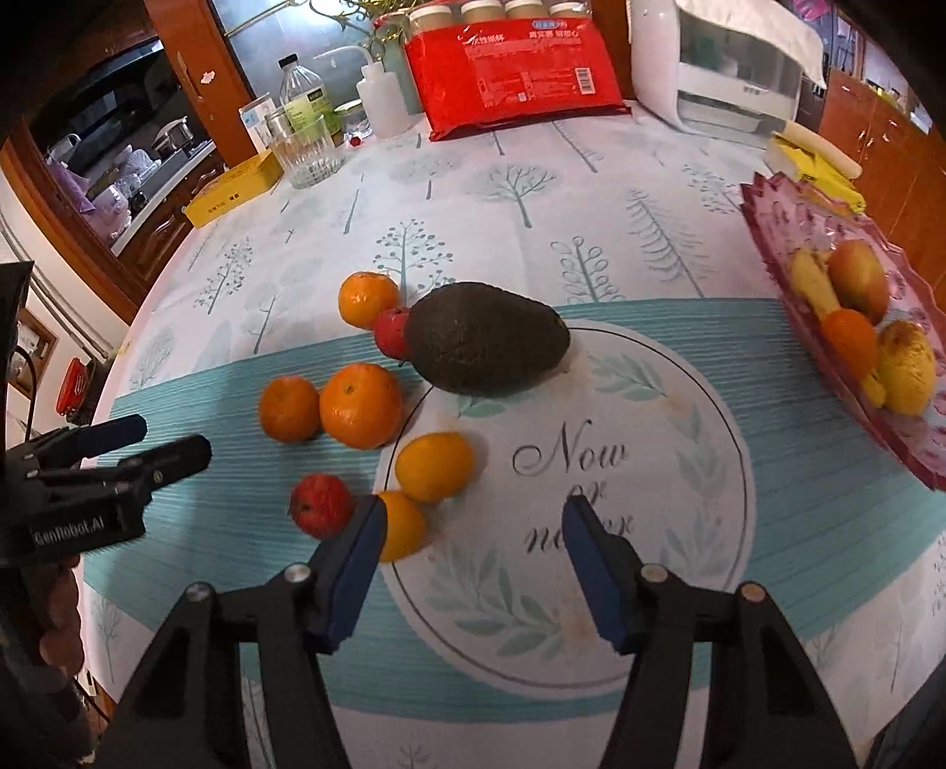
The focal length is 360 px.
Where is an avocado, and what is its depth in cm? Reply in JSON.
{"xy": [480, 340], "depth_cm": 16.0}
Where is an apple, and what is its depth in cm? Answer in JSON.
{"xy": [320, 503], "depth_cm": 15.8}
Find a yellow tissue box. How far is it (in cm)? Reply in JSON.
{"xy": [248, 180], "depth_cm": 39.9}
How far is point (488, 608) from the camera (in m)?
0.150
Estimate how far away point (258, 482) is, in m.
0.198
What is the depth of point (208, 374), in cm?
25.3
